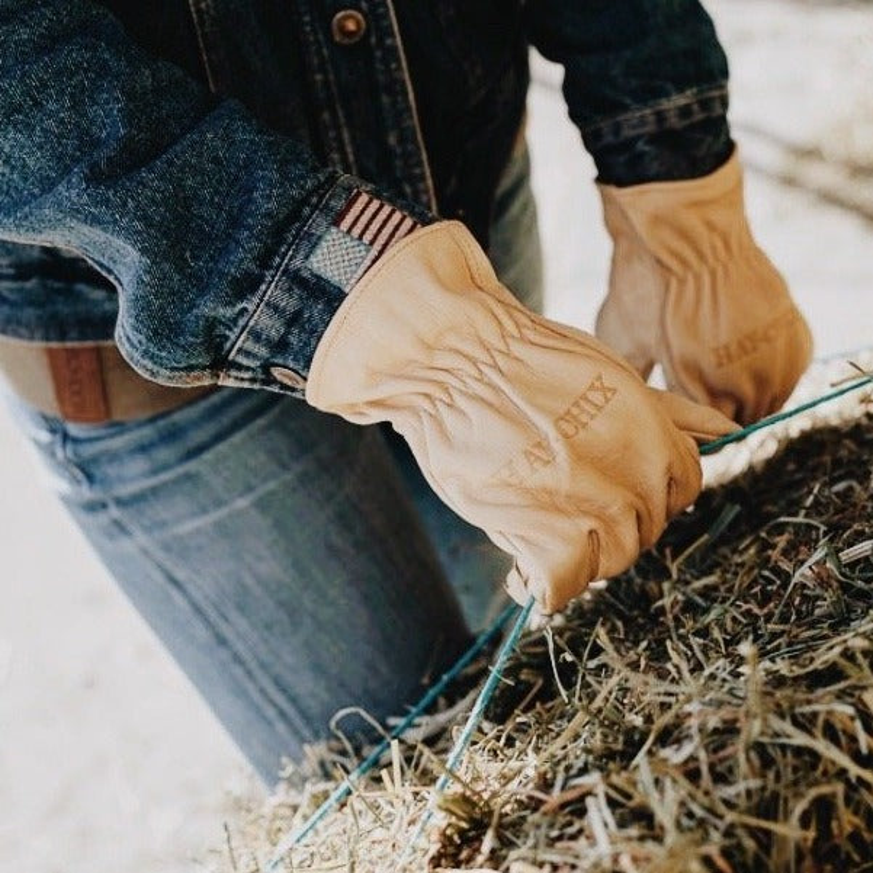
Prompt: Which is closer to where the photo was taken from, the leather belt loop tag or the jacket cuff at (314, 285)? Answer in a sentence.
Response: The jacket cuff is in front.

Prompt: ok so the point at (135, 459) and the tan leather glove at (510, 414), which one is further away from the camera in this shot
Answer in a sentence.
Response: That would be the point at (135, 459).

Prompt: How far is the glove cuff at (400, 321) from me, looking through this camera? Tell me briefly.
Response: Somewhere near 76.4 cm.

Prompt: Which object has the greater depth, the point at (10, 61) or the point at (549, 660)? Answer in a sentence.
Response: That's the point at (549, 660).

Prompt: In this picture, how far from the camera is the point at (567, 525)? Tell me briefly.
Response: 78.7 cm or so.

